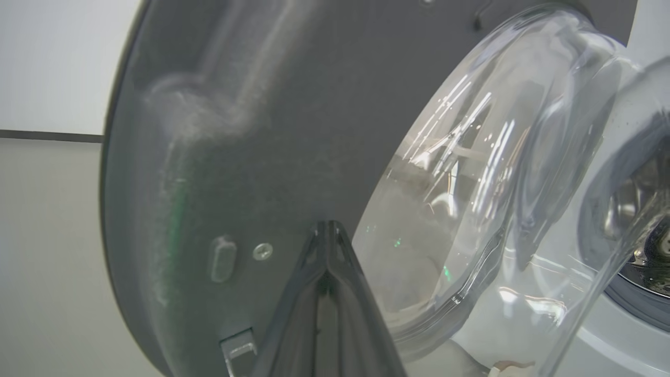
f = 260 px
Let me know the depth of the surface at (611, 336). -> Maybe 35.1 centimetres.
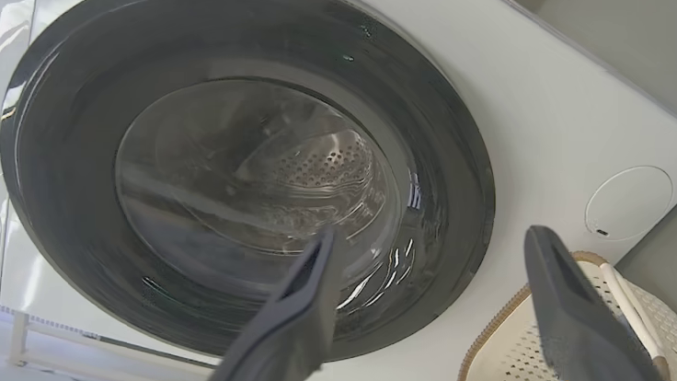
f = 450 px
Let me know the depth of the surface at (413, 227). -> Maybe 46.6 centimetres.
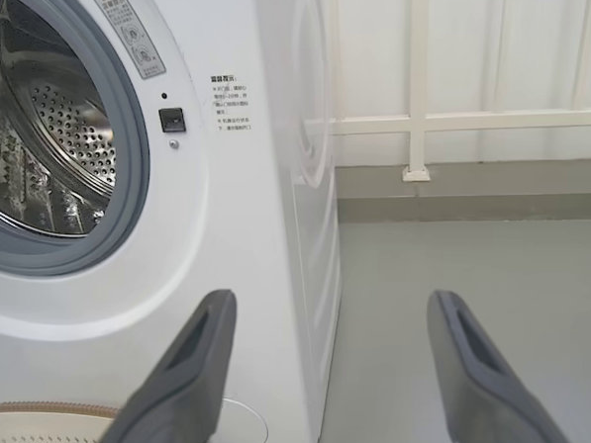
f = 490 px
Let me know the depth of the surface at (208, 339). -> Maybe 8.4 centimetres.
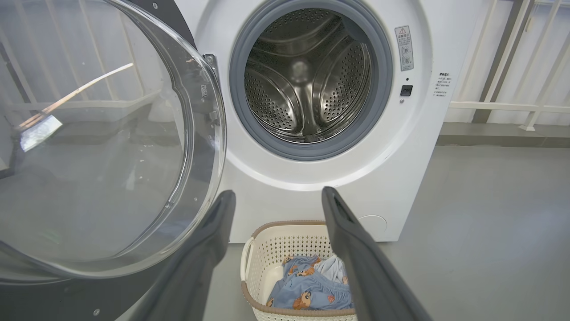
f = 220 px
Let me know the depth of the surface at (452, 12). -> Maybe 35.1 centimetres.
